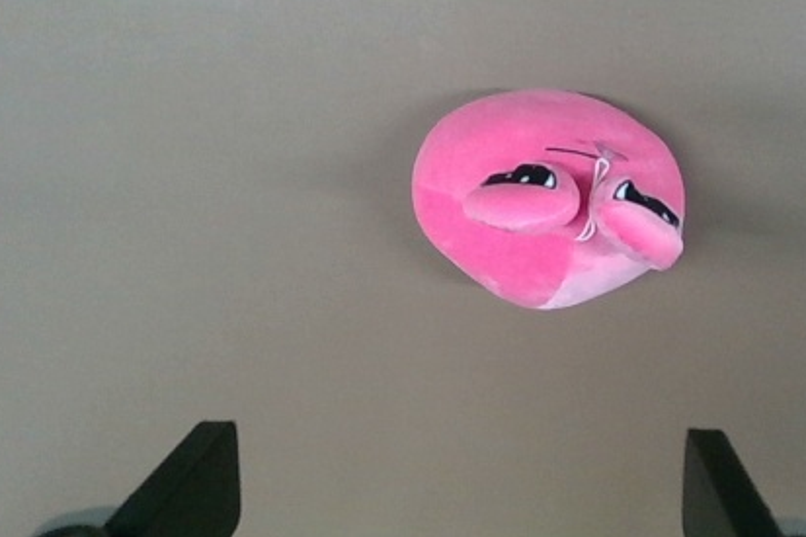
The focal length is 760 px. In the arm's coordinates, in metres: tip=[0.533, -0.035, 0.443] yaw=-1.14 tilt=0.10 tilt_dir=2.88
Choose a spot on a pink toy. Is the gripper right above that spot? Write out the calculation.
Pink toy: pixel (549, 192)
Going straight down, the gripper lands at: (518, 230)
Offset right in the image: about 0.017 m
Offset up in the image: about 0.021 m
Image right, in the arm's axes = (cos(yaw), sin(yaw)) = (cos(-1.14), sin(-1.14)) = (0.418, -0.909)
Image up, in the arm's axes = (-sin(yaw), cos(yaw)) = (0.909, 0.418)
Move = offset right * image right + offset up * image up = 0.017 * (0.418, -0.909) + 0.021 * (0.909, 0.418) = (0.026, -0.007) m
New position = tip + move = (0.533, -0.035) + (0.026, -0.007) = (0.559, -0.042) m
Length of the move = sqrt(0.026^2 + (-0.007)^2) = 0.027 m
Lined up (within 0.02 m)? 0.027 >= 0.02, so no
